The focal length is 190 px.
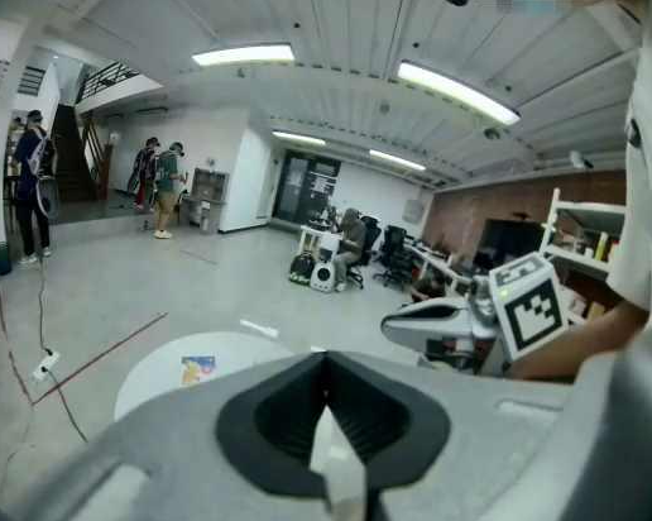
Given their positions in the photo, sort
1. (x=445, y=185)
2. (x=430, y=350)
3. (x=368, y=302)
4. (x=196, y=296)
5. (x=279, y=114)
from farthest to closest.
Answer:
(x=445, y=185) > (x=279, y=114) > (x=368, y=302) > (x=196, y=296) > (x=430, y=350)

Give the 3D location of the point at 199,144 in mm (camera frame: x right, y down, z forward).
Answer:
(-2607, -2402, 3106)

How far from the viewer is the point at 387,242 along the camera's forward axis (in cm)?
392.8

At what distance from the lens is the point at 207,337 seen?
0.49 m

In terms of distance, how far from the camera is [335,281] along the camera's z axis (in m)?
2.70

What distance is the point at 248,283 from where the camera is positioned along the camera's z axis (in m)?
2.15

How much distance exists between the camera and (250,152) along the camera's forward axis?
3.54 metres

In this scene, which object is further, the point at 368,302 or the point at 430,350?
the point at 368,302

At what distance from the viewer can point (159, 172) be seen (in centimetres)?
218.7

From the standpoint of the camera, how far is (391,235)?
3.89 meters

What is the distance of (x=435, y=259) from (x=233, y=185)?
13.731 ft

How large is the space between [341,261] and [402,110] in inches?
97.07

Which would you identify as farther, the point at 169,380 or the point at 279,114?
the point at 279,114

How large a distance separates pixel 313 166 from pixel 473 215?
3.90 m

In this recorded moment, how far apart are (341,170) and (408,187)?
1.87 meters

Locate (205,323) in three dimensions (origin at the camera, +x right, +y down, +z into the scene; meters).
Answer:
(-0.971, 0.512, 1.339)

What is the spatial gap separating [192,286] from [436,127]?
4.00 m

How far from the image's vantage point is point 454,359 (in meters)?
0.17

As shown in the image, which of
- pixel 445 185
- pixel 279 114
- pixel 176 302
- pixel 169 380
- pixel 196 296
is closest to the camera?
pixel 169 380

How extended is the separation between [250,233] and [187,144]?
8.032ft

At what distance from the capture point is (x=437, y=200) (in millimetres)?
4724

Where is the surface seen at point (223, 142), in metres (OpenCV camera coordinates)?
(-2.029, -2.358, 3.121)

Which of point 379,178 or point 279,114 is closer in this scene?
point 279,114
